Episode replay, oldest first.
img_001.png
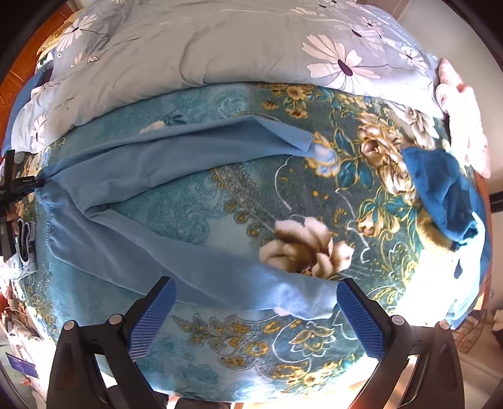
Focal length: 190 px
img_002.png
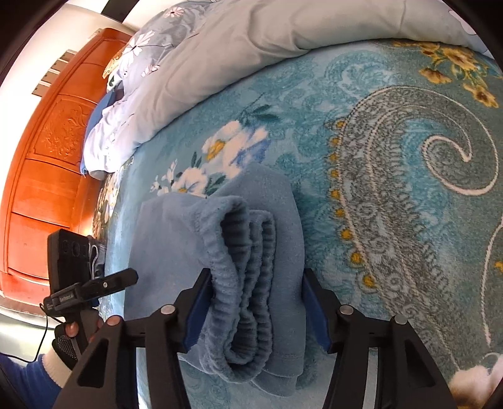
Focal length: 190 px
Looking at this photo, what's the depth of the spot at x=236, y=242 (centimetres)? 10.4 cm.
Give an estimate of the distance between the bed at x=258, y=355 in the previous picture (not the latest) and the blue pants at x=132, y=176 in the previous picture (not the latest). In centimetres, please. 38.7 cm.
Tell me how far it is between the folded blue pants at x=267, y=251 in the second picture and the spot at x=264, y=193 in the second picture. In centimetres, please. 3.7 cm.
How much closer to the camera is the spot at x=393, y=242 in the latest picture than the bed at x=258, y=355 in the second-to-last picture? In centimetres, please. 17.8 cm.
